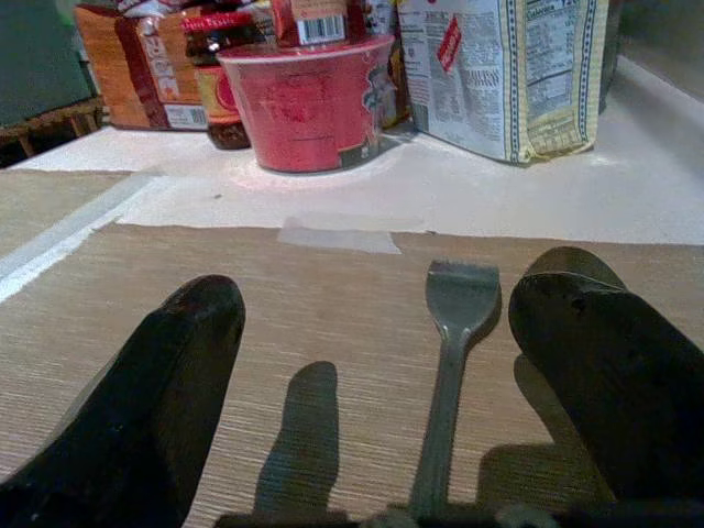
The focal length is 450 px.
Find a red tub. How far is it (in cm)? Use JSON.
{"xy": [309, 103], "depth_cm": 29.2}
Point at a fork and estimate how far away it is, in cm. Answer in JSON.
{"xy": [463, 292], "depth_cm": 17.6}
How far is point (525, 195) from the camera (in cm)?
25.9
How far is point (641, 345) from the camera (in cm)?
6.8
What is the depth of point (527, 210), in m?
0.241
